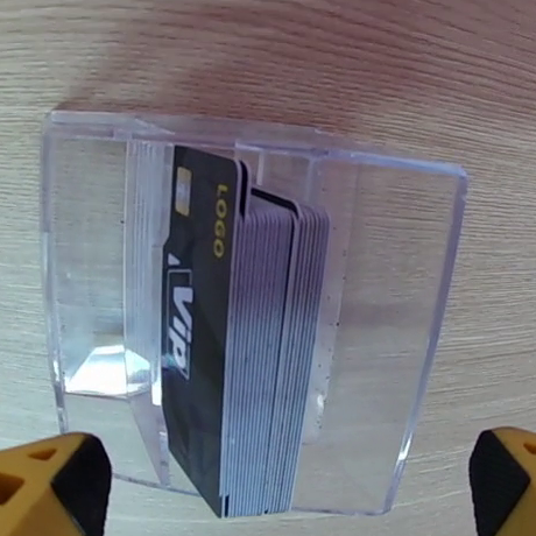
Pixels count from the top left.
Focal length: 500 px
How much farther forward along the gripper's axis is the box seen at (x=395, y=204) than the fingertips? 3.8 in along the approach axis.
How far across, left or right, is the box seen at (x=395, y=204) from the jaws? 1.4 in to the right or so.
